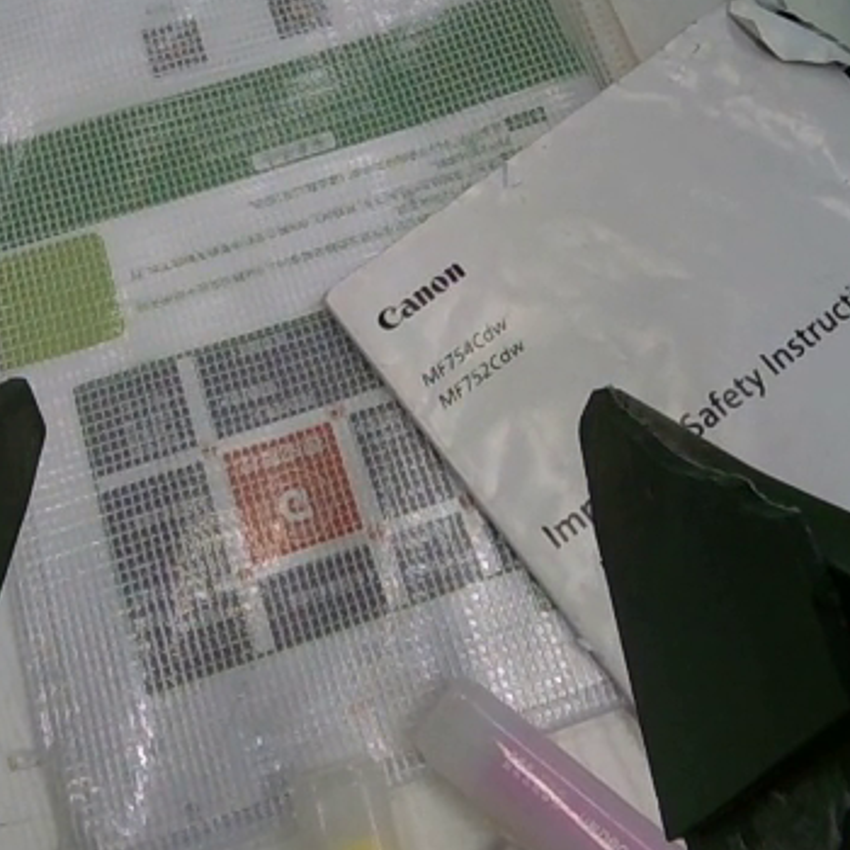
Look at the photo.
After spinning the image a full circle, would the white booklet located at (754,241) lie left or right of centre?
Right
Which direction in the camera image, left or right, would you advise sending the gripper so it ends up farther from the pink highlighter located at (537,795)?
Left
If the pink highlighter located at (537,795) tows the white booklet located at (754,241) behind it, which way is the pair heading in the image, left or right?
Left
